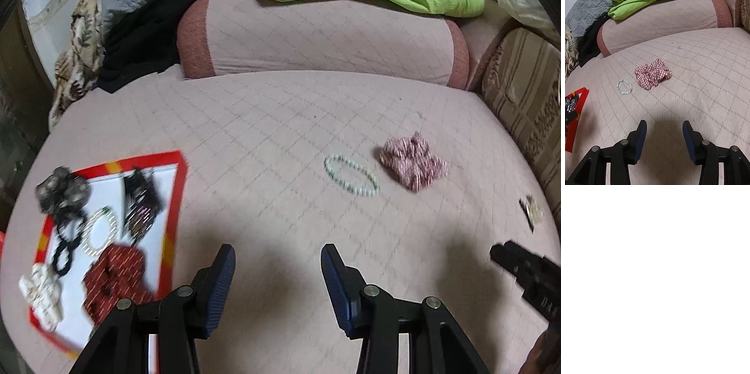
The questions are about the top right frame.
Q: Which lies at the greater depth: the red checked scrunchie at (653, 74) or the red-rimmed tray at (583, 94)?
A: red-rimmed tray
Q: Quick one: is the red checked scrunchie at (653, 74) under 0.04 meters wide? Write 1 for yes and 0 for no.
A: 0
